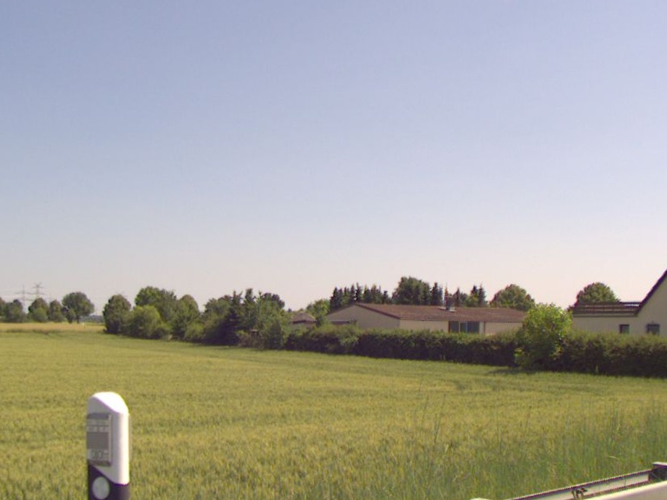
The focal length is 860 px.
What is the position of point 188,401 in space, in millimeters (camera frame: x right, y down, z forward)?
(-4310, 4295, 25015)

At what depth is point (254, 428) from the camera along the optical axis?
57.3ft

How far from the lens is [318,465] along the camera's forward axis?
12108 mm

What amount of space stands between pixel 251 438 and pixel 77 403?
10806mm

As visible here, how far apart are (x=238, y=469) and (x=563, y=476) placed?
502 centimetres

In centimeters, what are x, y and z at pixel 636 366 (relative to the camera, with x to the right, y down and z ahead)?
(1582, 599, 4679)

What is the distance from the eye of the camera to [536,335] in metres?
51.9

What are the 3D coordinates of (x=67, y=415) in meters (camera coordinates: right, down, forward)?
(-6.58, 3.93, 20.59)

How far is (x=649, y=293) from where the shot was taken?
65.5 metres

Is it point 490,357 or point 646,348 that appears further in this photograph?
point 490,357

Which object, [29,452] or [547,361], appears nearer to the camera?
[29,452]

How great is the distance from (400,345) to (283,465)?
5371 cm

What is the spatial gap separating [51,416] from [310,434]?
828cm

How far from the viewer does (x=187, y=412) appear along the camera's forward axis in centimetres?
2189

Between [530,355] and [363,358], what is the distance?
1486 cm

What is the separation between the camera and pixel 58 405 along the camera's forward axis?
73.7 ft

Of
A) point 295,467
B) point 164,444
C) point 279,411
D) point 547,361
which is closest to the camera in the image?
point 295,467

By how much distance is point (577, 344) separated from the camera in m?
49.9

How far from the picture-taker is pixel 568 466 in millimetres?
7602

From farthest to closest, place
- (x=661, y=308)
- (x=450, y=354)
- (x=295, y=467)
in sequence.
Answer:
(x=661, y=308)
(x=450, y=354)
(x=295, y=467)

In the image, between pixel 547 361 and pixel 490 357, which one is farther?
pixel 490 357

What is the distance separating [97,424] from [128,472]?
874 cm

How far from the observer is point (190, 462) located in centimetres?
1164
